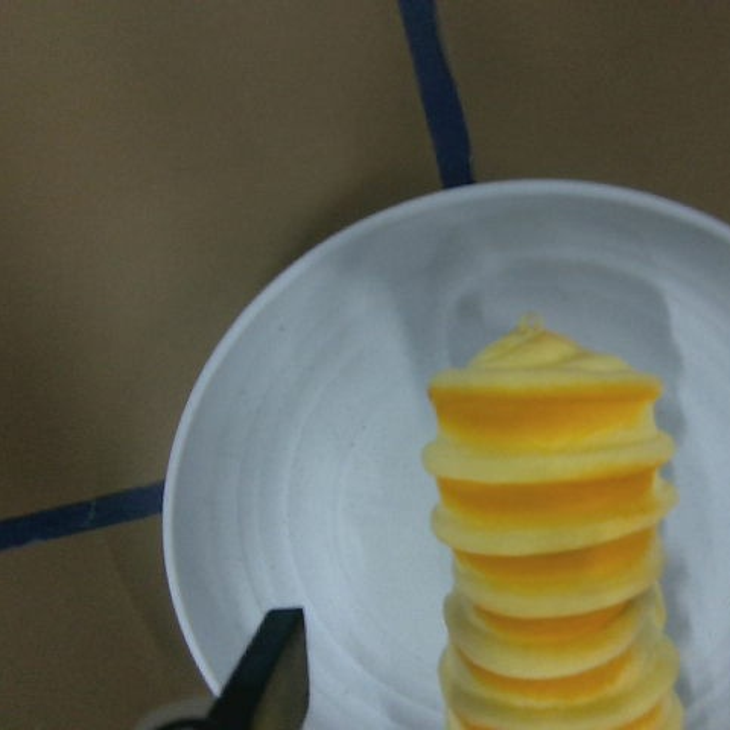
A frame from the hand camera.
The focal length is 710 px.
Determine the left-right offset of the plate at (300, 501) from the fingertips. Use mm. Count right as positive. -61
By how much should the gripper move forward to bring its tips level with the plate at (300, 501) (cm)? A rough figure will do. 5
